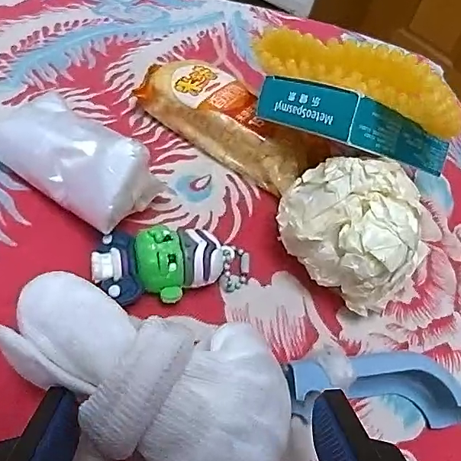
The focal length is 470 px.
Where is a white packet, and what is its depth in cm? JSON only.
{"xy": [72, 162], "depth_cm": 15.6}
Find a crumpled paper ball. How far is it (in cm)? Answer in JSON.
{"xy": [356, 226], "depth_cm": 15.1}
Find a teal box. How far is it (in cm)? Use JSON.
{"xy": [351, 123], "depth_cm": 15.5}
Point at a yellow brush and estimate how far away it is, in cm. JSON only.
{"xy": [363, 74], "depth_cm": 15.4}
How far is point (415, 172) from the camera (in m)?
0.246
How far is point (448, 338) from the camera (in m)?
0.183
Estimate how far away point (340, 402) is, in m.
0.109
